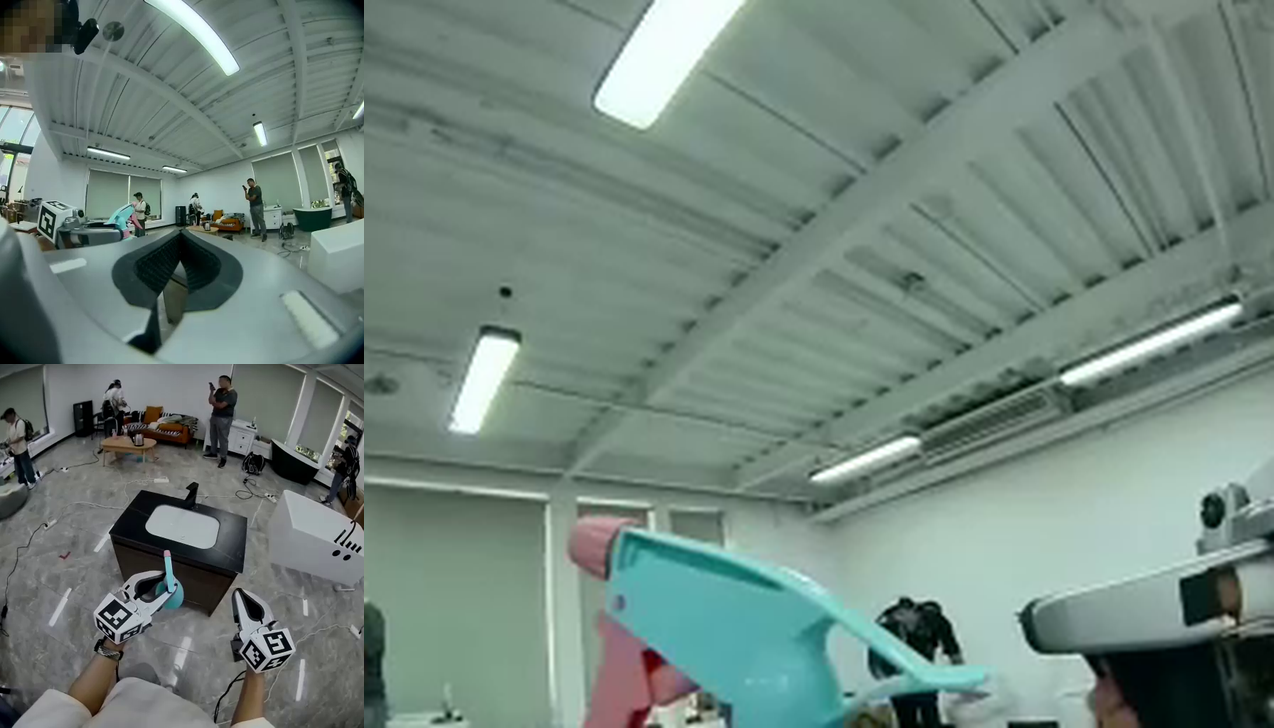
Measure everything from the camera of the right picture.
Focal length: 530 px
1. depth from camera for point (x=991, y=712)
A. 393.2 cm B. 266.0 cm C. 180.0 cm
A.
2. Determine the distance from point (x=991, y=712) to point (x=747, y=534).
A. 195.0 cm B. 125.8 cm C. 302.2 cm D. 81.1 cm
C.
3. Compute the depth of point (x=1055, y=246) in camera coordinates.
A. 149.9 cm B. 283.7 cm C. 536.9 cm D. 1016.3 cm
B.
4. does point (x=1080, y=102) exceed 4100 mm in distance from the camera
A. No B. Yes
A.
